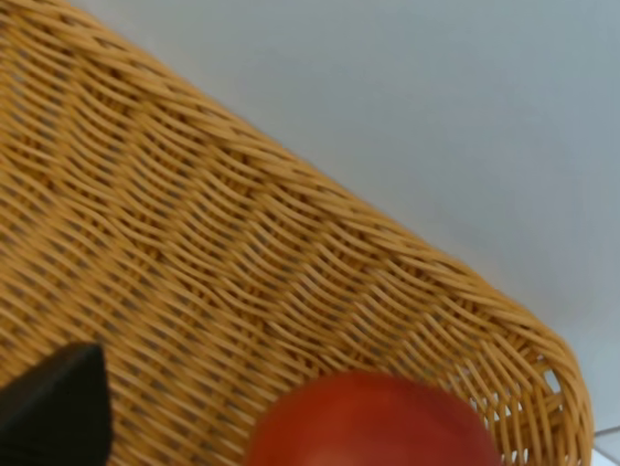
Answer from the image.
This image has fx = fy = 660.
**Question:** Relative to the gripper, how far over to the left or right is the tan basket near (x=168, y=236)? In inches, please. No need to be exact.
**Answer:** 3 in left or so.

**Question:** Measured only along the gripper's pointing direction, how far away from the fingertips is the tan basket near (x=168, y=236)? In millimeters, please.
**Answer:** Estimated 120 mm.

